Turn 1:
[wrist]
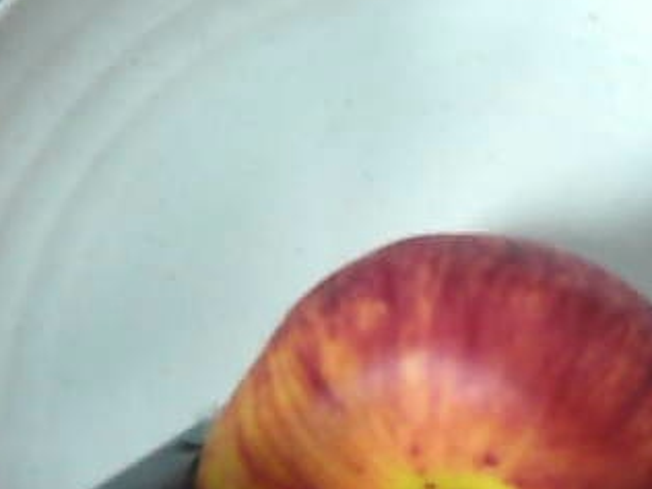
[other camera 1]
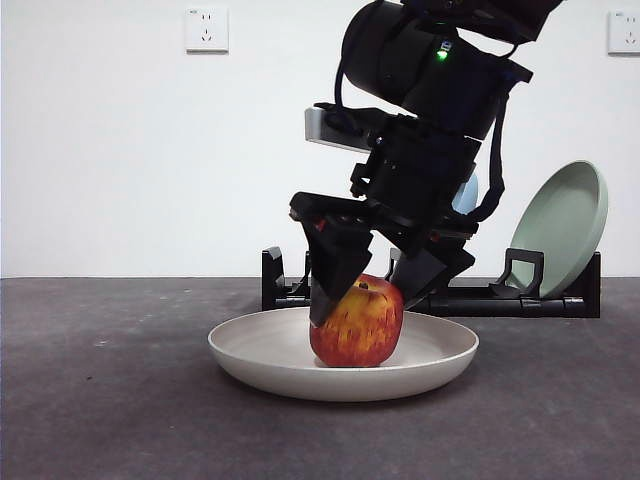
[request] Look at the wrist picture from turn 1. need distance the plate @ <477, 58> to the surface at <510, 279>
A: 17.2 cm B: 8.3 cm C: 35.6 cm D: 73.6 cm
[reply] B
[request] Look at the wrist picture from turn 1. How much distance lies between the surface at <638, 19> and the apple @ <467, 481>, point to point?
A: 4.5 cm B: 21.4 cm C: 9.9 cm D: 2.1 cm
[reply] C
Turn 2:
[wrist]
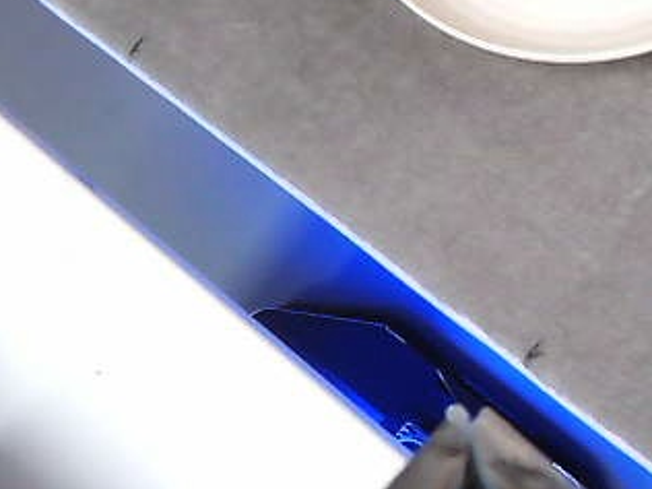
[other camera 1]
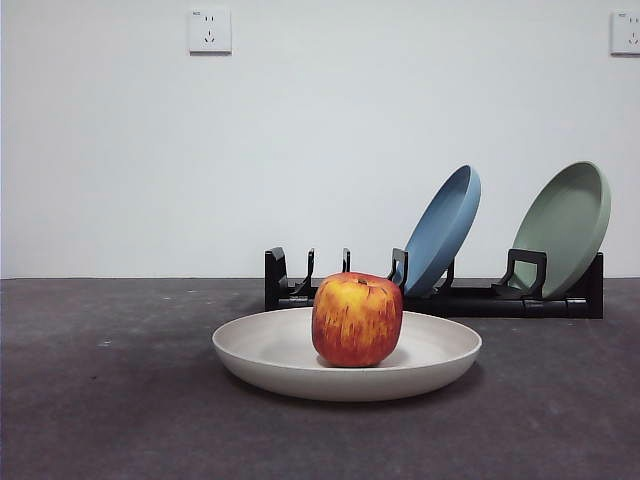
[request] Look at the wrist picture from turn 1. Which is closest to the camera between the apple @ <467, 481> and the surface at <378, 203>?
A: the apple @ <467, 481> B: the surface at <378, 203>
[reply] A
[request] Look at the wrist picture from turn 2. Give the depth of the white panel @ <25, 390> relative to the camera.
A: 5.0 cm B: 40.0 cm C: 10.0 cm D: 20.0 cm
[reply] B
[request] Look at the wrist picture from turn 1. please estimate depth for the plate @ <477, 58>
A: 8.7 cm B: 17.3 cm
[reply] B
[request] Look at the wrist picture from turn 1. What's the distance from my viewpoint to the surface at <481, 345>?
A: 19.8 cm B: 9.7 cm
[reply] B
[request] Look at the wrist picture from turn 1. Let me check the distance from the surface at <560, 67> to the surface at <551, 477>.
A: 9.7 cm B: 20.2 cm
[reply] A
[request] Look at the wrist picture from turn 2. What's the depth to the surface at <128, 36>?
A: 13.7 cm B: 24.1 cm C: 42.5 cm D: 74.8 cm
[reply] C
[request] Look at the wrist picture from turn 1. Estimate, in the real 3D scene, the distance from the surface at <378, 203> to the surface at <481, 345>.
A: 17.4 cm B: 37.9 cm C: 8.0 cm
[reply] C
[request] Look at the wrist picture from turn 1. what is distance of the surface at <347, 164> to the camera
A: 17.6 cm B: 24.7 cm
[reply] A
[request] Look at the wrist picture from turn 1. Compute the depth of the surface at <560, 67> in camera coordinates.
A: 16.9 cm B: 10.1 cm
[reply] A
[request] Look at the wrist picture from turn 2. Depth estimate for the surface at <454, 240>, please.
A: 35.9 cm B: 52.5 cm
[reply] A
